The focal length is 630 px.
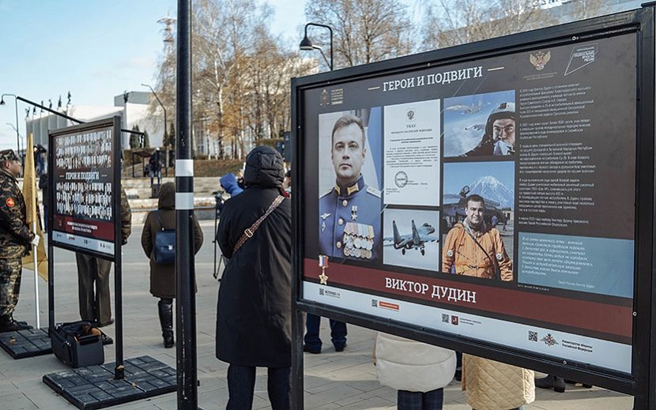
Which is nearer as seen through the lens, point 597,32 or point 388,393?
point 597,32

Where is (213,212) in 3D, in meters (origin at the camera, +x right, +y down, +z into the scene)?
(-5.04, 0.31, 27.44)

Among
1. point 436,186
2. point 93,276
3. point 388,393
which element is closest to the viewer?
point 436,186

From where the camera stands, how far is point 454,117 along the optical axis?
8.47ft

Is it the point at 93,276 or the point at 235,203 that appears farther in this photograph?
the point at 93,276

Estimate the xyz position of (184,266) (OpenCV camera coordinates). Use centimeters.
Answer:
(-106, 45, 461)

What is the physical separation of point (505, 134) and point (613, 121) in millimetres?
415

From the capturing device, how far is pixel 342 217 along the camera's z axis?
124 inches

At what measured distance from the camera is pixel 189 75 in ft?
15.4

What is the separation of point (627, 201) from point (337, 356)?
15.1 feet

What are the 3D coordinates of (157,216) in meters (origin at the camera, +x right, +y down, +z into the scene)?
(-1.83, 0.12, 6.71)

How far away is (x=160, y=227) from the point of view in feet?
21.8

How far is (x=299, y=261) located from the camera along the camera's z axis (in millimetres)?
3398

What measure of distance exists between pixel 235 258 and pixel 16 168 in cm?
480

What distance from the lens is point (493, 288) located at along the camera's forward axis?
2.46 m

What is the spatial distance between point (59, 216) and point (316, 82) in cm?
451

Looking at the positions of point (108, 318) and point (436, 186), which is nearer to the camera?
point (436, 186)

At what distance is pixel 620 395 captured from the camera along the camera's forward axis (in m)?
5.10

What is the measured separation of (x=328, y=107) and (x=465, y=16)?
109 feet

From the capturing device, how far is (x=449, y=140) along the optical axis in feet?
8.55

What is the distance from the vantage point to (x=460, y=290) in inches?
102

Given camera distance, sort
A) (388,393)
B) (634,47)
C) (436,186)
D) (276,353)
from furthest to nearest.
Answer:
(388,393) → (276,353) → (436,186) → (634,47)

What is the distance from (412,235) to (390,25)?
3712 cm
